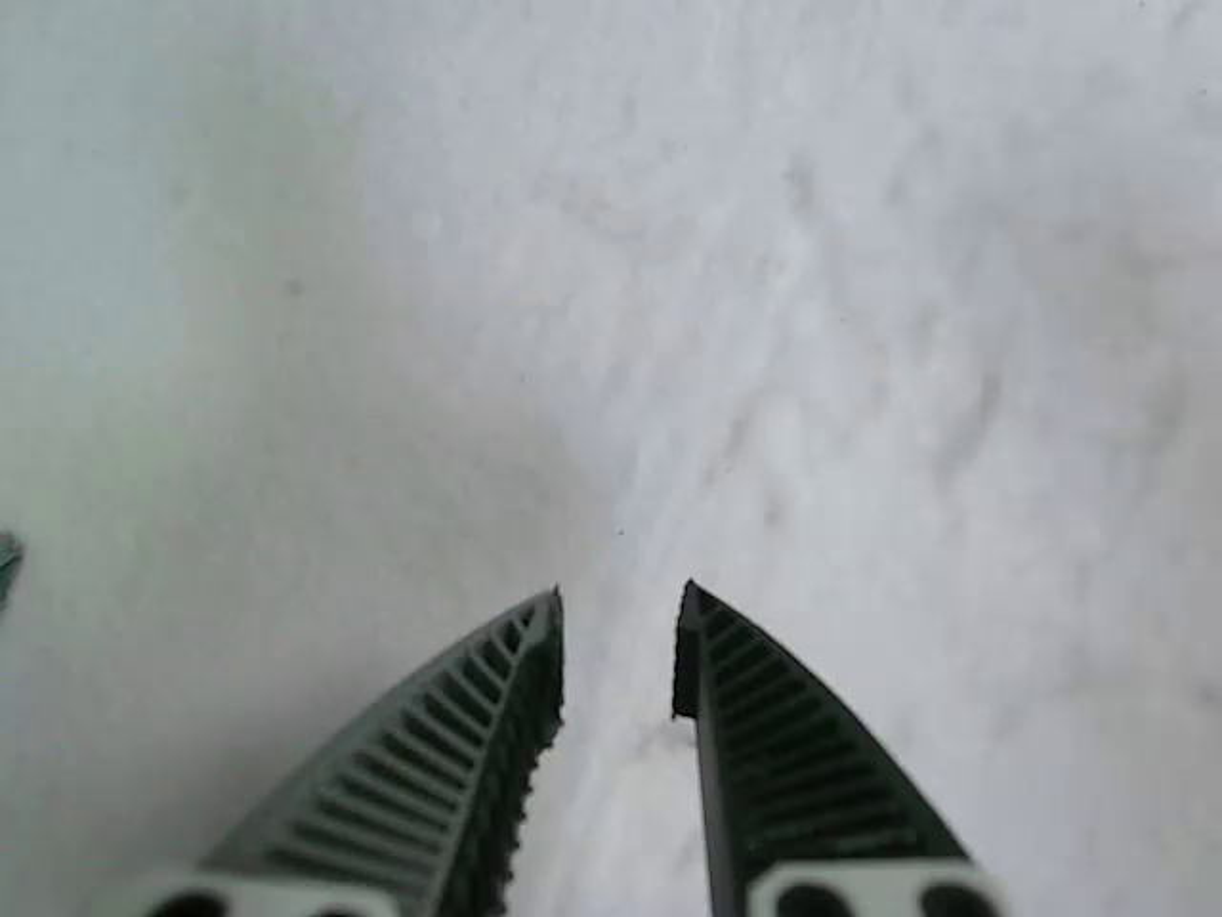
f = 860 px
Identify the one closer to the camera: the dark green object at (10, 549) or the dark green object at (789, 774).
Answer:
The dark green object at (789, 774).
